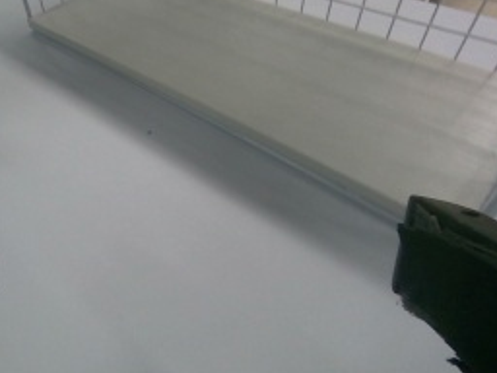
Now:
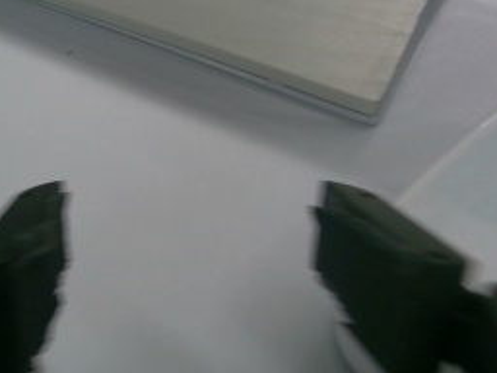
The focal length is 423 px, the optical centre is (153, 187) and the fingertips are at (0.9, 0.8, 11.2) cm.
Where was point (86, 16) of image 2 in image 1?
[170, 97]
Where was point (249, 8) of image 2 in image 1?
[331, 109]
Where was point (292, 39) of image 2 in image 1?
[373, 149]
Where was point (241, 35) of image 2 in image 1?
[322, 139]
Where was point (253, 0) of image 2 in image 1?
[335, 101]
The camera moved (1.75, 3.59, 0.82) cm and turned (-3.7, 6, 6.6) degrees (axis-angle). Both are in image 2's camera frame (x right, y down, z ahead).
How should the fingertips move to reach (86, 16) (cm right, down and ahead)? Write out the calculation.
In image 1: (170, 97)
Lens distortion: small
Corrected for the turn = (170, 97) rotated by (3.7, -6, -6.6) degrees = (113, 69)
Parallax in y = 69 - 16 = 53 px
Pixels from centre = 69 - 187 = -118 px
Depth = (focal length * move down - pixels from centre * move ahead) / parallax = (423 * 3.59 - (-118) * 0.82) / 53 = (1518.57 - (-96.76)) / 53 = 1615.33 / 53 = 30.5 cm
Right of the camera = (x - centre x) * depth / focal length = (86 - 153) * 30.5 / 423 = -4.8 cm
Down from the camera = (y - centre y) * depth / focal length = (16 - 187) * 30.5 / 423 = -12.3 cm
From the fingertips = (right, down, depth) - fingertips = (-4.8, -12.3, 30.5) - (0.9, 0.8, 11.2) = (-5.7, -13.1, 19.3) cm
Between the fingers? no
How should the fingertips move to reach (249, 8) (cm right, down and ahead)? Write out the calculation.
In image 1: (331, 109)
Lens distortion: small
Corrected for the turn = (331, 109) rotated by (3.7, -6, -6.6) degrees = (272, 67)
Parallax in y = 67 - 8 = 59 px
Pixels from centre = 67 - 187 = -120 px
Depth = (focal length * move down - pixels from centre * move ahead) / parallax = (423 * 3.59 - (-120) * 0.82) / 59 = (1518.57 - (-98.4)) / 59 = 1616.97 / 59 = 27.4 cm
Right of the camera = (x - centre x) * depth / focal length = (249 - 153) * 27.4 / 423 = 6.2 cm
Down from the camera = (y - centre y) * depth / focal length = (8 - 187) * 27.4 / 423 = -11.6 cm
From the fingertips = (right, down, depth) - fingertips = (6.2, -11.6, 27.4) - (0.9, 0.8, 11.2) = (5.3, -12.4, 16.2) cm
Between the fingers? no
